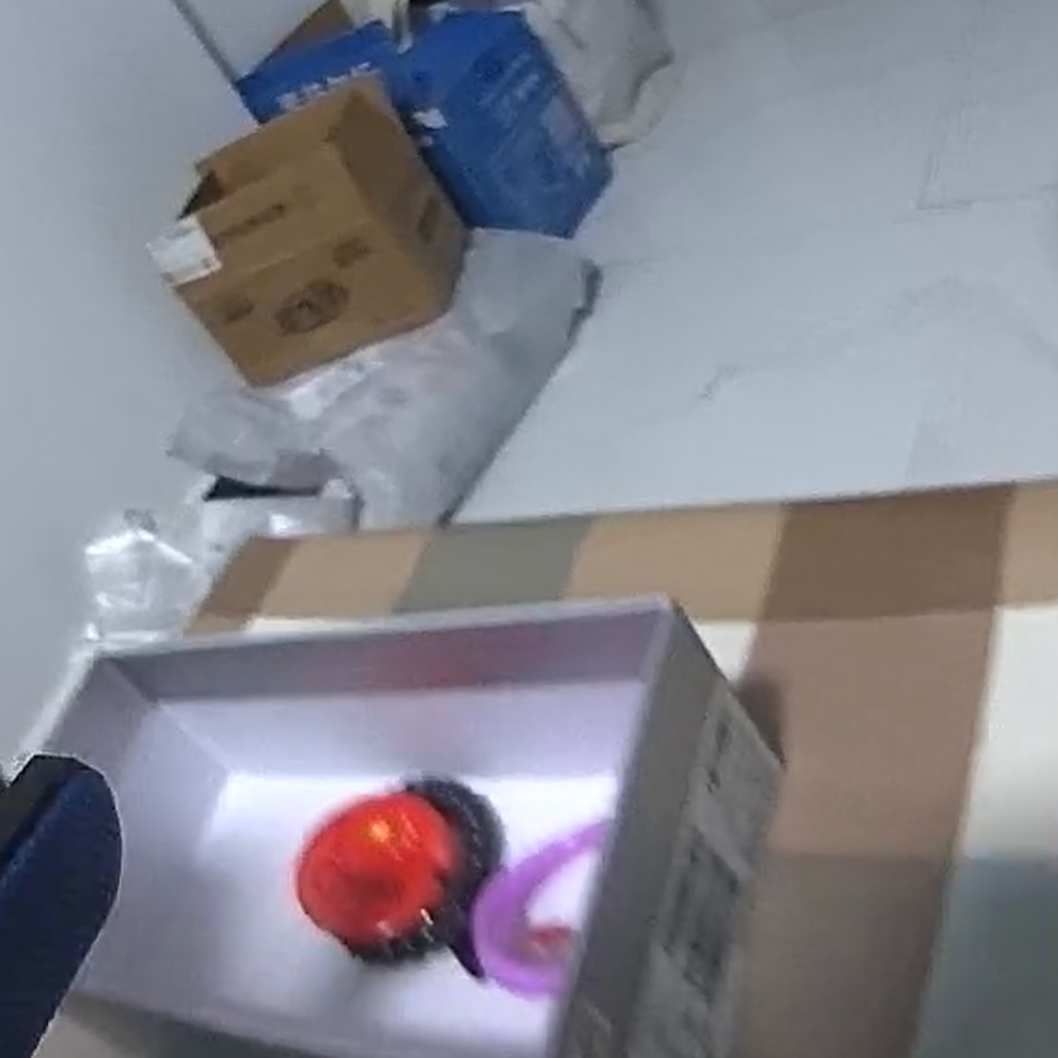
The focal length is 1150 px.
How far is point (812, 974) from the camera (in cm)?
20.6
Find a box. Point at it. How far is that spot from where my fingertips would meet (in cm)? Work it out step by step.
Where the fingertips would meet: pixel (611, 751), depth ≈ 12.9 cm
Box: pixel (316, 237), depth ≈ 111.3 cm
Ahead = object depth - fingertip depth = 111.3 - 12.9 = 98.4 cm
Right of the fingertips ≈ -28.6 cm
Down from the fingertips ≈ -23.3 cm
Total distance = sqrt(ahead^2 + right^2 + down^2) = sqrt(98.4^2 + (-28.6)^2 + (-23.3)^2) = 105.1 cm
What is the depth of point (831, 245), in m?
1.175
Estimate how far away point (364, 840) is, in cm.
26.7
